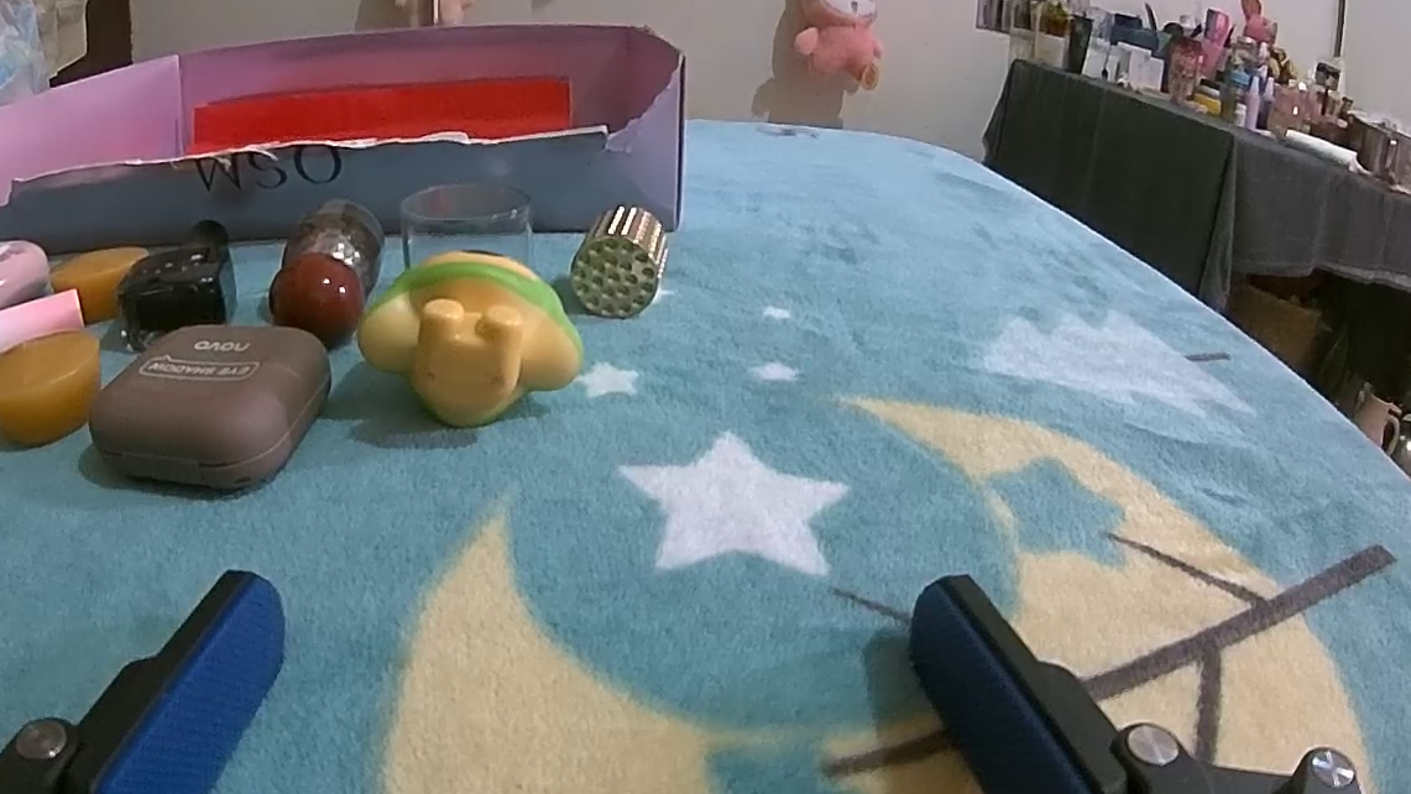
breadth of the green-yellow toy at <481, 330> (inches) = 1.5
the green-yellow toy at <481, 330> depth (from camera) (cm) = 14.7
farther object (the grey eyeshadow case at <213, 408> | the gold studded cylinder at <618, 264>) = gold studded cylinder
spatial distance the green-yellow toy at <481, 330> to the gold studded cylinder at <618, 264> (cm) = 7.3
